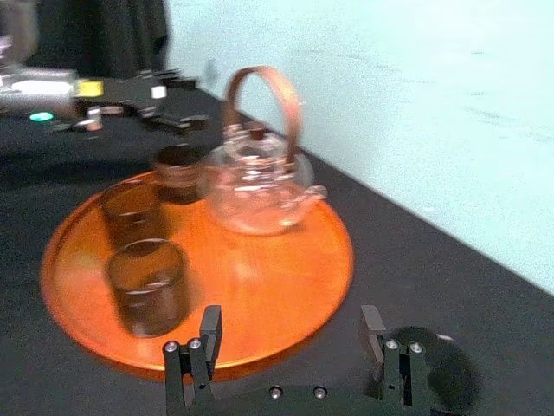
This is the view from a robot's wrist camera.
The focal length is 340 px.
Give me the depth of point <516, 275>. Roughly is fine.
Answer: roughly 40 centimeters
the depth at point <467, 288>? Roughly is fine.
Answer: roughly 38 centimeters
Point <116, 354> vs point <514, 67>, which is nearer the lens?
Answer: point <116, 354>
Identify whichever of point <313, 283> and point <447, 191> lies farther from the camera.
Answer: point <447, 191>
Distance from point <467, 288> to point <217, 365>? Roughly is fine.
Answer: roughly 29 centimeters
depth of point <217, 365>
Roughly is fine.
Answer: roughly 27 centimeters
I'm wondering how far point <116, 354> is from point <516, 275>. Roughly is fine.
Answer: roughly 44 centimeters
